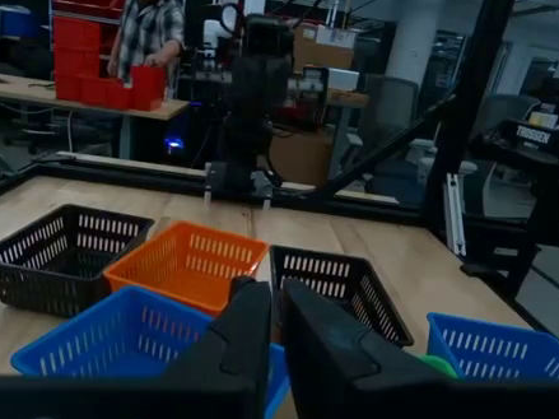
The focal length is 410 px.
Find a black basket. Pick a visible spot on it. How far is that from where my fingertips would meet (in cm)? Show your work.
Where the fingertips would meet: at (283, 301), depth ≈ 11.0 cm
Black basket: at (54, 257), depth ≈ 49.6 cm
Forward = object depth - fingertip depth = 49.6 - 11.0 = 38.6 cm
Right of the fingertips ≈ -24.1 cm
Down from the fingertips ≈ 1.5 cm
Straight-line distance = √(forward² + right² + down²) = √(38.6² + (-24.1)² + 1.5²) = 45.5 cm
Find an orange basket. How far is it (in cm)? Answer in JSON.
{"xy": [186, 264], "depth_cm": 51.5}
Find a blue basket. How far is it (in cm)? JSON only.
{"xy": [492, 352], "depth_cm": 37.3}
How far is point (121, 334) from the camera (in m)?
0.345
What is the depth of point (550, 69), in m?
4.187
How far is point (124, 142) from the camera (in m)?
2.668
